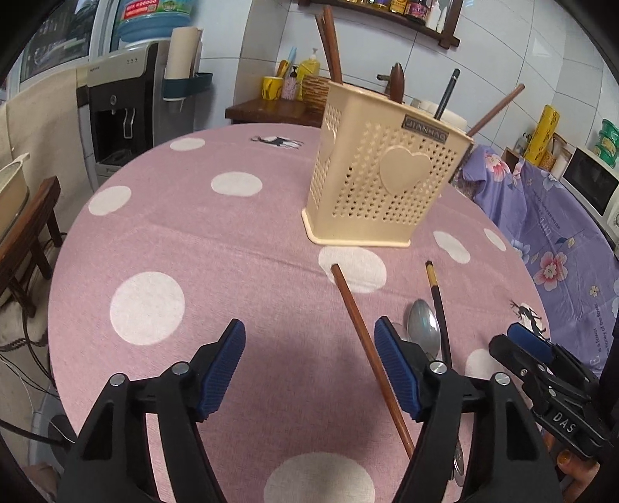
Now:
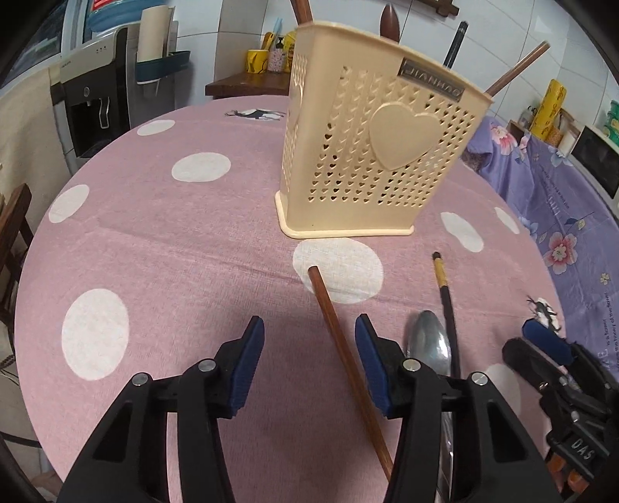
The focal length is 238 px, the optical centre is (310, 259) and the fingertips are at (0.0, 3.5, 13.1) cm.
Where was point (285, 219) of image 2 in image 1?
[311, 230]
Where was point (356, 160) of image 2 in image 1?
[369, 187]
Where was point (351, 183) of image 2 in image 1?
[363, 204]
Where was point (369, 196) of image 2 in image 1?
[376, 214]
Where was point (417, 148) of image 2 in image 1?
[413, 178]
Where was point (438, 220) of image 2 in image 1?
[430, 236]
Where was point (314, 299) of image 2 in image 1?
[336, 287]
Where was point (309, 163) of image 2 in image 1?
[336, 188]
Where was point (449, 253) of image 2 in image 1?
[440, 262]
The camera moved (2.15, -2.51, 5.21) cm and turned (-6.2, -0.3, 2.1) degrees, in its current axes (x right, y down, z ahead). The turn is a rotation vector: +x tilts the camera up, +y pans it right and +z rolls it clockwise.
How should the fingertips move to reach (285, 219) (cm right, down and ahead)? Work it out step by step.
Match in image 1: (311, 230)
Lens distortion: small
With the camera's turn undone = (311, 230) rotated by (6.2, 0.3, -2.1) degrees = (311, 203)
Disparity in x = 311 - 285 = 26 px
Pixels from centre = 311 - 310 = 1 px
Depth = (focal length · move right - pixels from centre · move ahead) / disparity = (238 · 2.15 - 1 · 5.21) / 26 = (511.7 - 5.21) / 26 = 506.49 / 26 = 19.5 cm
Right of the camera = (x - centre x) · depth / focal length = (285 - 310) · 19.5 / 238 = -2.0 cm
Down from the camera = (y - centre y) · depth / focal length = (219 - 259) · 19.5 / 238 = -3.3 cm
From the fingertips = (right, down, depth) - fingertips = (-2.0, -3.3, 19.5) - (0.0, 3.5, 13.1) = (-2.0, -6.8, 6.4) cm
Between the fingers? no
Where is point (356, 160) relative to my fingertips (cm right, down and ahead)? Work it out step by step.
Match in image 1: (369, 187)
Lens distortion: too large to triangulate
Depth by eye ≈ 14.2 cm
Right of the camera ≈ 3.0 cm
Down from the camera ≈ -6.4 cm
From the fingertips = (right, down, depth) - fingertips = (3.0, -6.4, 14.2) - (0.0, 3.5, 13.1) = (3.0, -9.9, 1.1) cm
Between the fingers? no
